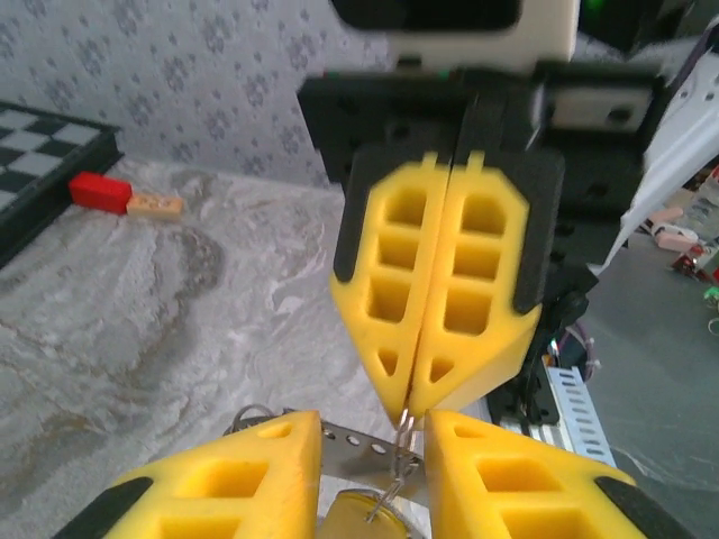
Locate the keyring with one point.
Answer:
(399,450)

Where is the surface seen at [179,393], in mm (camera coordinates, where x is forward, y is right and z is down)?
(383, -162, 108)

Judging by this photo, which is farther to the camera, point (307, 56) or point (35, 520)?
point (307, 56)

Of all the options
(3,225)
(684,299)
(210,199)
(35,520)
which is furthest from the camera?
(684,299)

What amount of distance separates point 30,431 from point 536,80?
16.26 inches

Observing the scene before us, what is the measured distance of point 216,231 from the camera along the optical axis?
545mm

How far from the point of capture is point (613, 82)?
11.5cm

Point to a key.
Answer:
(362, 515)

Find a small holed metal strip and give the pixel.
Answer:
[343, 434]

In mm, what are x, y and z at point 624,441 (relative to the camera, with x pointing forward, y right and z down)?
(436, 259, 172)

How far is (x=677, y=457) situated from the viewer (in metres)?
0.434

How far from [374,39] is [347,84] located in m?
0.528

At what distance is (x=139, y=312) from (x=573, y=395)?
1.497 feet

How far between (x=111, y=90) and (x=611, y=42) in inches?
26.92

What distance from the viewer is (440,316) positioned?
103 mm

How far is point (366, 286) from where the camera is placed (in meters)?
0.109

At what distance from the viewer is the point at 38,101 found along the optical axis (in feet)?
2.159

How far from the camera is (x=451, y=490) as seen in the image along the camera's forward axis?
66mm

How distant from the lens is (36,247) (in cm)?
46.9

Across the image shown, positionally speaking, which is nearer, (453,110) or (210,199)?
(453,110)
